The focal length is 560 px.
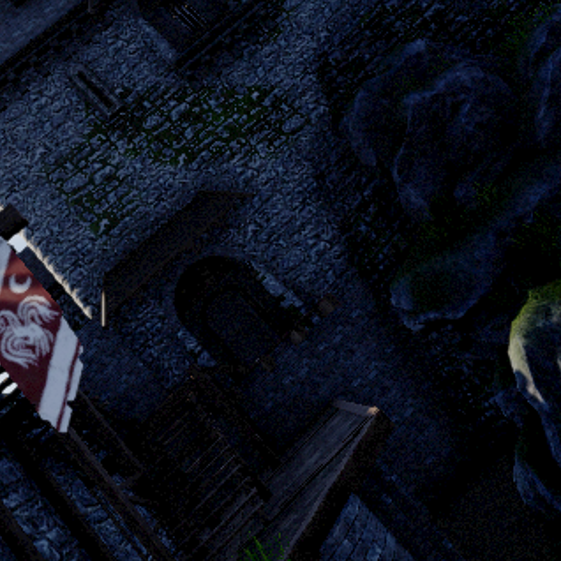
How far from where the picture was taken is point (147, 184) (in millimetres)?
19015

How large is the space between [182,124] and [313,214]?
5651 mm

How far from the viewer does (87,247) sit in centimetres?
1856

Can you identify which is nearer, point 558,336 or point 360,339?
point 558,336

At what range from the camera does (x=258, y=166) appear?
19.3 meters

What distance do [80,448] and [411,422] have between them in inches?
438

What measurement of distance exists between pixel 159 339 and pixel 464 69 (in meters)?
12.2

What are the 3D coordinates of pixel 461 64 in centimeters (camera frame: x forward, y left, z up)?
(1593, -510, 621)

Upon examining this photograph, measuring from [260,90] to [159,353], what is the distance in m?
9.82

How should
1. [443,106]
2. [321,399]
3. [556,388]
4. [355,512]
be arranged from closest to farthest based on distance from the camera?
1. [355,512]
2. [556,388]
3. [443,106]
4. [321,399]

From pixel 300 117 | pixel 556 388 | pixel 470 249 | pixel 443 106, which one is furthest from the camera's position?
pixel 300 117

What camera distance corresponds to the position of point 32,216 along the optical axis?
18.7m

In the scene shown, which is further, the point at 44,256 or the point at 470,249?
the point at 44,256

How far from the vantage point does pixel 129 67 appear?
19.7m

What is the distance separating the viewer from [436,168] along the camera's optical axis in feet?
52.6

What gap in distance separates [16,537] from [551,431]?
941 cm

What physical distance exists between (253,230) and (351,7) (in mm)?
9372

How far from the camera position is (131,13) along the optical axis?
2009 centimetres

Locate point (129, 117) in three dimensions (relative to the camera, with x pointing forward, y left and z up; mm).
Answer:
(19395, 5435, 5918)

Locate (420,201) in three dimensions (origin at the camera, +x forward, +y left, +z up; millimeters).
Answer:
(16341, -3956, 2335)

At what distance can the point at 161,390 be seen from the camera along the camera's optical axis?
17.8m

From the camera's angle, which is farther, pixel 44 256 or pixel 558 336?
pixel 44 256

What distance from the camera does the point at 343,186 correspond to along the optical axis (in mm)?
18802
